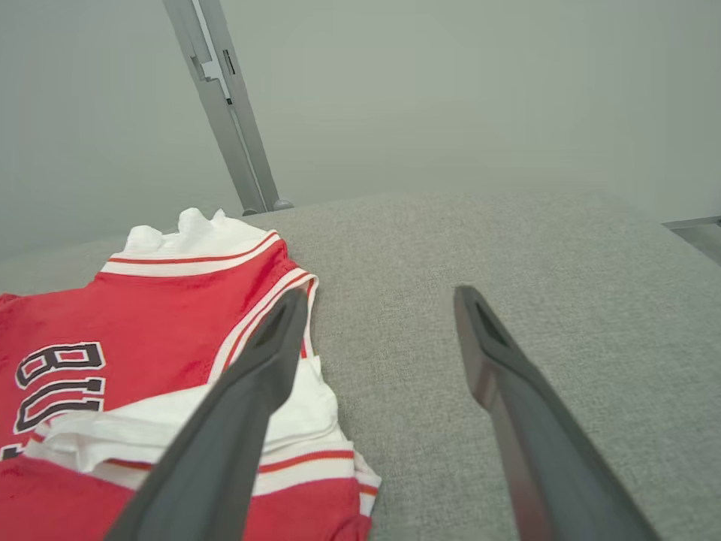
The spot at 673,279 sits 24.9 centimetres from the camera.
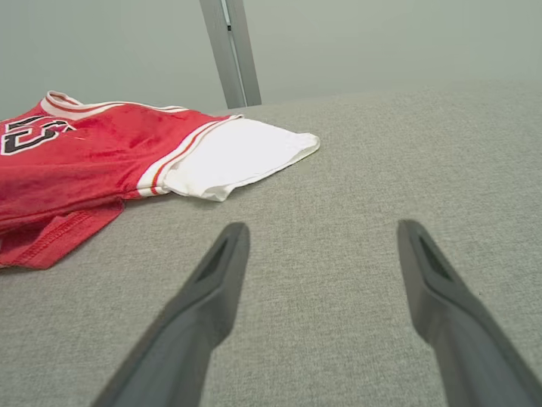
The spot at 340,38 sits 66.6 centimetres from the camera.
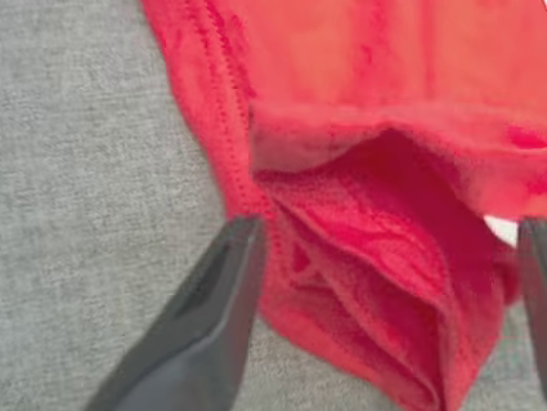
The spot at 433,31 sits 18.6 centimetres from the camera.
